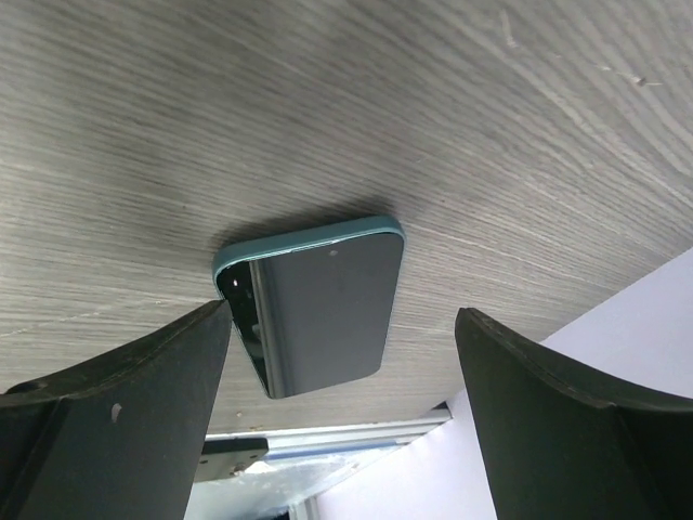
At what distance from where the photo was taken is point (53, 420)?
0.198 ft

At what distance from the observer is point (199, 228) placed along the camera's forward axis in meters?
0.139

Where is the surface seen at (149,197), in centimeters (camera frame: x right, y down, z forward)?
(-5.8, -1.8, 12.4)

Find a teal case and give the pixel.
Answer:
(314, 304)

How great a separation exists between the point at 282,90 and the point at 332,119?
0.057 feet

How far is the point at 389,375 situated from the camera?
0.301 metres

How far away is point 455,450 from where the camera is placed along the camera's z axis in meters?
0.438

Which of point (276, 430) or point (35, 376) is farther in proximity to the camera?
point (276, 430)

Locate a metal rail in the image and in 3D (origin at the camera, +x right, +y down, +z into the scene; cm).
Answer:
[325,443], at (-2.1, 17.1, 39.3)

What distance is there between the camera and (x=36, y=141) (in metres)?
0.102

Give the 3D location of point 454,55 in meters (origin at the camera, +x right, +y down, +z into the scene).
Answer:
(0.029, -0.056, 0.115)

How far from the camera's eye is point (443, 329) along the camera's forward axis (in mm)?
264

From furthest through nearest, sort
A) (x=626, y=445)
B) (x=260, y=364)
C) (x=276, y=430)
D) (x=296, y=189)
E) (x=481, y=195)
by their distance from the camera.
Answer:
(x=276, y=430) → (x=260, y=364) → (x=481, y=195) → (x=296, y=189) → (x=626, y=445)

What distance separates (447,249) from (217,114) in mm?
119

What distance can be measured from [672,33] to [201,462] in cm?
36.2

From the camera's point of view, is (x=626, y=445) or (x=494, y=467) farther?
(x=494, y=467)

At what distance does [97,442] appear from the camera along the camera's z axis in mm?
71

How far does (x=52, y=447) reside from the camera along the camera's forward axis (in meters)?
0.060

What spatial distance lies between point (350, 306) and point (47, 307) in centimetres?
11.4
